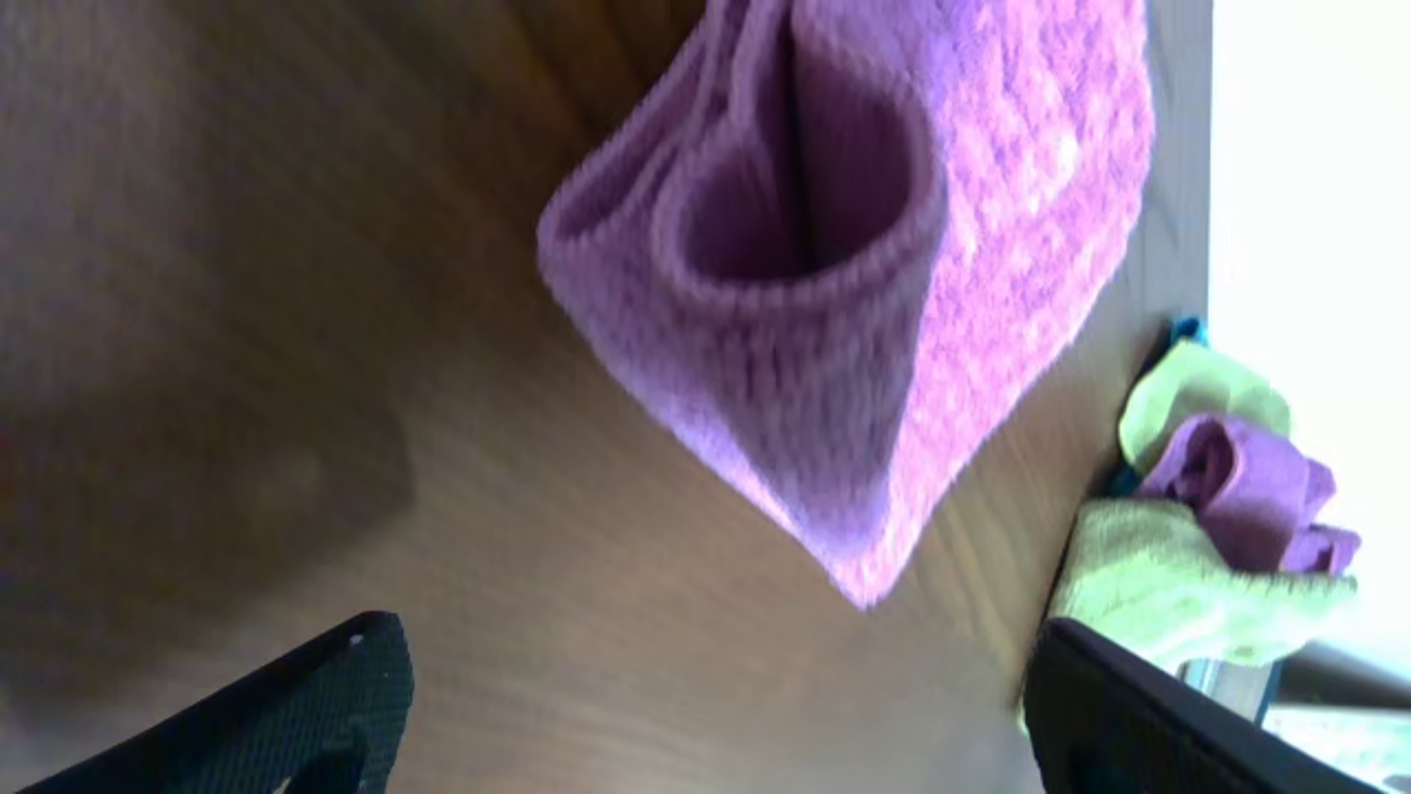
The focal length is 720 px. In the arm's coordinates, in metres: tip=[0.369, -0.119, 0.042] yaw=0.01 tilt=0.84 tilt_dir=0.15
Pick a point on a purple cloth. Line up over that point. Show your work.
Purple cloth: at (1231, 470)
Going straight down, the gripper lands at: (485, 514)
Offset right in the picture ≈ 0.431 m
Offset up in the picture ≈ -0.117 m (measured parallel to the ground, though from here the point appears above the landing spot)
Picture right, in the arm's axes = (cos(yaw), sin(yaw)) = (cos(0.01), sin(0.01)) = (1.000, 0.010)
Picture up, in the arm's axes = (-sin(yaw), cos(yaw)) = (-0.010, 1.000)
Move = offset right × picture right + offset up × picture up = 0.431 × (1.000, 0.010) + (-0.117) × (-0.010, 1.000) = (0.432, -0.113) m
Goal = tip + move = (0.369, -0.119) + (0.432, -0.113) = (0.801, -0.232) m
Distance to move = √(0.432² + (-0.113)²) = 0.447 m
Lined up to begin with (within 0.02 m)? 0.447 ≥ 0.02, so no
